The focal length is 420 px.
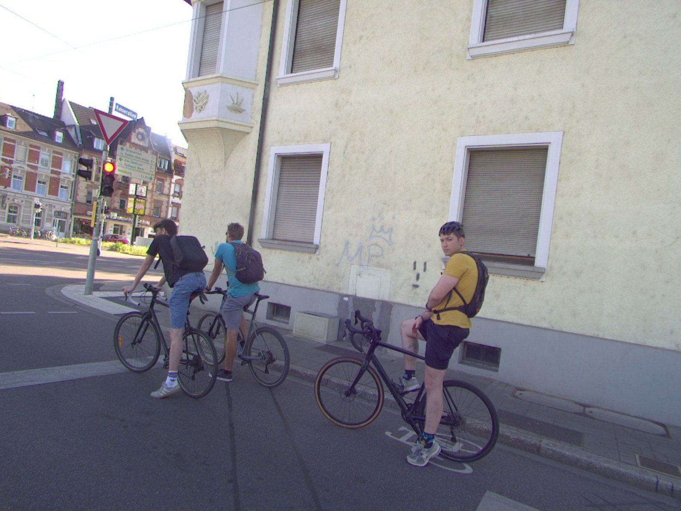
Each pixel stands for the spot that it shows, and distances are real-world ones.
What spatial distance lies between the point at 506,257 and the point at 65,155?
61534mm

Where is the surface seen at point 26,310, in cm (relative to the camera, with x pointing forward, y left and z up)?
(770, 574, -97)

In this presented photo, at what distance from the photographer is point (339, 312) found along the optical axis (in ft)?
25.3

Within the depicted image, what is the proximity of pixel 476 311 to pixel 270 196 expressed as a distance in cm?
628

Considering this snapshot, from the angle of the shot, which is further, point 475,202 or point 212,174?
point 212,174

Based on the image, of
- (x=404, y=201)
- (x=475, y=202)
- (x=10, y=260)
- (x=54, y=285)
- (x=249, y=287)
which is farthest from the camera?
(x=10, y=260)

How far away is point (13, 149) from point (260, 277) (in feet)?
193

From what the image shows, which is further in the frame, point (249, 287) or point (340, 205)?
point (340, 205)

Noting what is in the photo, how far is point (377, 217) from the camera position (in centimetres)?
754

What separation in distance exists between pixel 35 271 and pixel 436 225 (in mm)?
13589

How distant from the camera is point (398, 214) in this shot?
24.0ft

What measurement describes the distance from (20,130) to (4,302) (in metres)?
54.5

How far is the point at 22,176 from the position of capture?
5027 centimetres

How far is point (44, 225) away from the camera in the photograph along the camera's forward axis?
52.4m

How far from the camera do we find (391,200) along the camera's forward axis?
742cm

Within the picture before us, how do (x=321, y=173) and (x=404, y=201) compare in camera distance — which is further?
(x=321, y=173)

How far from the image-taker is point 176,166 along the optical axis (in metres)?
68.3

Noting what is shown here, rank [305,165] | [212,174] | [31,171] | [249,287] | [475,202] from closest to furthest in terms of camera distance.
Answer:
[249,287] < [475,202] < [305,165] < [212,174] < [31,171]

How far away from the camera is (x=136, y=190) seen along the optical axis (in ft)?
109

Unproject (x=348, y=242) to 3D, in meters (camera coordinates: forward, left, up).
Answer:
(7.78, -0.16, 0.23)

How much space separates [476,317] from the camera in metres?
3.49

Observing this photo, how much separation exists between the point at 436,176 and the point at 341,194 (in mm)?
1859

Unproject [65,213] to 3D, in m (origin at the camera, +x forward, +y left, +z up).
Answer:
(54.55, 35.35, 5.10)
